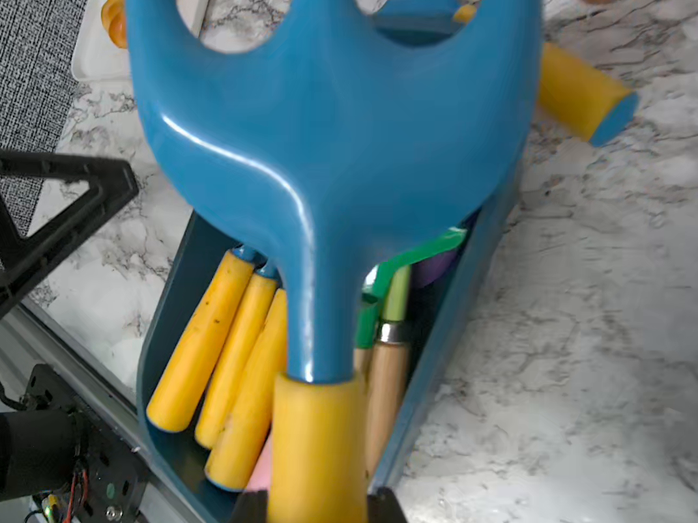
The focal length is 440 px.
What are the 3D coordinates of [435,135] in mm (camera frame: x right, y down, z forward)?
(14, -20, 77)

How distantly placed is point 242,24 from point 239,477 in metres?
0.344

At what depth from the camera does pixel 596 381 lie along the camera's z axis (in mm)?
205

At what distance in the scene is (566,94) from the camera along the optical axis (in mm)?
216

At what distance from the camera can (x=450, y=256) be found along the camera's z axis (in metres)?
0.216

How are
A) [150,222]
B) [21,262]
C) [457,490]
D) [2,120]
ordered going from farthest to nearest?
[2,120]
[150,222]
[457,490]
[21,262]

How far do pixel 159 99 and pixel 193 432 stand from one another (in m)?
0.226

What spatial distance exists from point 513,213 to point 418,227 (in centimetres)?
17.3

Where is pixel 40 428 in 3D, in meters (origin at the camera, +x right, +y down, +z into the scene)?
(-0.254, 0.129, 0.338)

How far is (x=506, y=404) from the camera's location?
0.220 m

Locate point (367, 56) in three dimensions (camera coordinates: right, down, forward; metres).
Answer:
(0.003, -0.033, 0.076)

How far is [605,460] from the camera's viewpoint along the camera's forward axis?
0.197 metres

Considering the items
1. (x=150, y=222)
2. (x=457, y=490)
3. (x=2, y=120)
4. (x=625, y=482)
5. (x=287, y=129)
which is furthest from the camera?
(x=2, y=120)

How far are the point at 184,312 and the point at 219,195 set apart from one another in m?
0.204

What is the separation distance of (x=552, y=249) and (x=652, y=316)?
0.048 metres

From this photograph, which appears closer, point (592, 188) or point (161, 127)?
point (161, 127)

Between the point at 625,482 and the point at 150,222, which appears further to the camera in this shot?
the point at 150,222

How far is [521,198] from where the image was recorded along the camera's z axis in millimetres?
238

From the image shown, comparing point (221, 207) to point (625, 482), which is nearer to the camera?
point (221, 207)

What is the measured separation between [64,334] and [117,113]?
0.226 meters

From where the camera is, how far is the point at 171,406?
244 millimetres

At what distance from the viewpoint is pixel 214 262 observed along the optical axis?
0.264 m

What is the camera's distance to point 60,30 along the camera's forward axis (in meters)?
0.571
